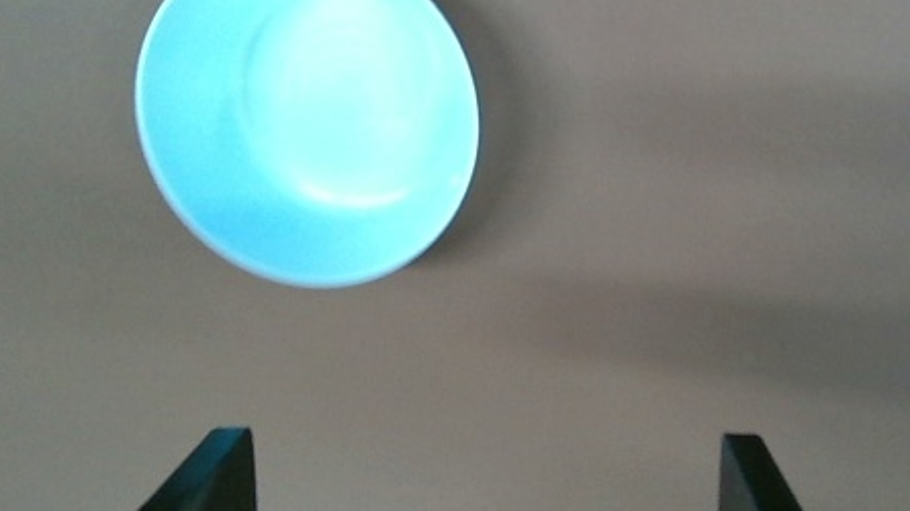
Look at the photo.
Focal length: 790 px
TCP correction for the blue bowl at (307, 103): 8 centimeters left; 7 centimeters up.
sensor-to-blue bowl distance: 31 centimeters.
